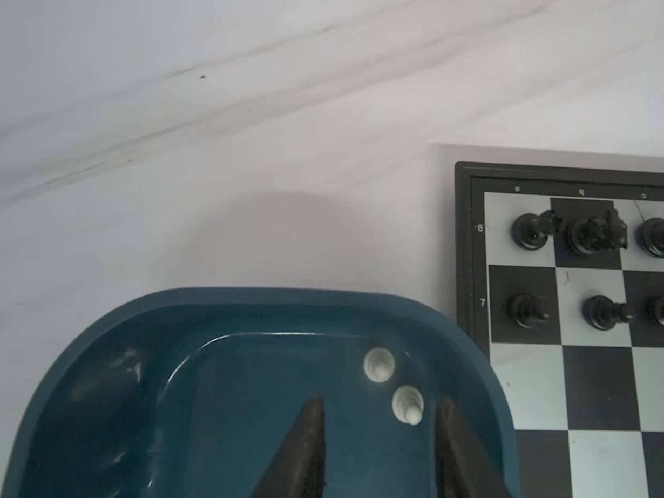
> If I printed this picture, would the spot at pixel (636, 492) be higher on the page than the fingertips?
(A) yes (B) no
B
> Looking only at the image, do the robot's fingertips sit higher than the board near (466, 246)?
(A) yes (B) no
B
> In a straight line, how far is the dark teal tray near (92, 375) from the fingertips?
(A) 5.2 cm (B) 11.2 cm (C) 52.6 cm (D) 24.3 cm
B
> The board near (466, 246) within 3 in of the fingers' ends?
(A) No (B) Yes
A
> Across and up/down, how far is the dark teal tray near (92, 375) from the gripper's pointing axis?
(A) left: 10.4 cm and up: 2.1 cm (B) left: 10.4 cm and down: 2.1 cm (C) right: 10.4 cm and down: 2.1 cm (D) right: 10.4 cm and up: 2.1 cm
B
